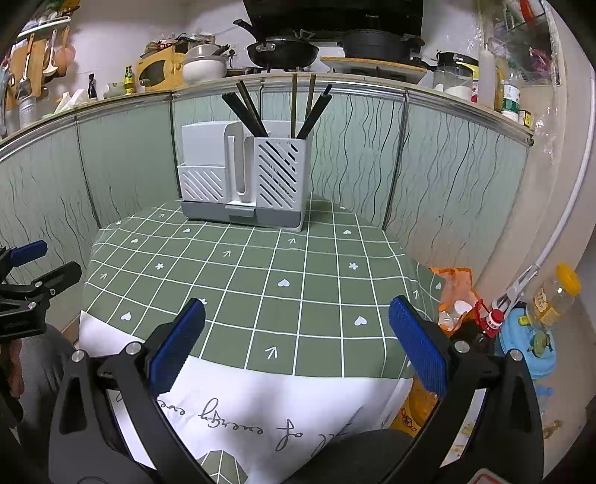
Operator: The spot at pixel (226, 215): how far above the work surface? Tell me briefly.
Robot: It's 2.0 centimetres up.
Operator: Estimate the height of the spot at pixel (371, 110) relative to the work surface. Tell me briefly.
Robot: It's 21.8 centimetres up.
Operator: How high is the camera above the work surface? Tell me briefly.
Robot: The camera is at 21.7 centimetres.
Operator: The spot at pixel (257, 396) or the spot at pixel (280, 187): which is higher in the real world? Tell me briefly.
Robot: It's the spot at pixel (280, 187).
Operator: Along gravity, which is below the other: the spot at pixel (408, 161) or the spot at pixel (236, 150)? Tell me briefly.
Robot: The spot at pixel (408, 161) is lower.
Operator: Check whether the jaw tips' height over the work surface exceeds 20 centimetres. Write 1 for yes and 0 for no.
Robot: 0
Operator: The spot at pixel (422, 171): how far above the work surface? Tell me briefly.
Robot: Its height is 7.9 centimetres.
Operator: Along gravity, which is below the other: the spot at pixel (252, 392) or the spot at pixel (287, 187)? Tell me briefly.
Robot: It's the spot at pixel (252, 392).
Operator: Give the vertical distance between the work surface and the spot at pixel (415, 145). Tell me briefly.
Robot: Its height is 14.7 centimetres.
